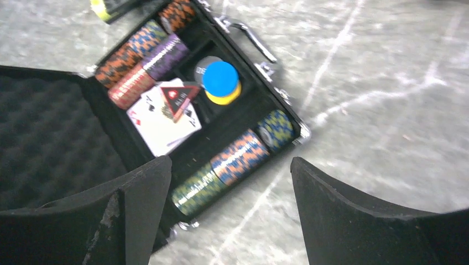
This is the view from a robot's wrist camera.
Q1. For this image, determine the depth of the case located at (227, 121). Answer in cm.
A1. Approximately 34.0 centimeters

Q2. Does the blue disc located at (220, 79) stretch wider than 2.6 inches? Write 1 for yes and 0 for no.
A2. 0

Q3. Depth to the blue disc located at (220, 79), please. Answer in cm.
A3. Approximately 33.6 centimeters

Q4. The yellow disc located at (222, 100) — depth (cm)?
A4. Approximately 34.1 centimeters

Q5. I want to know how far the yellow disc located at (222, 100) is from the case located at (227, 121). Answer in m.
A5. Approximately 0.030 meters

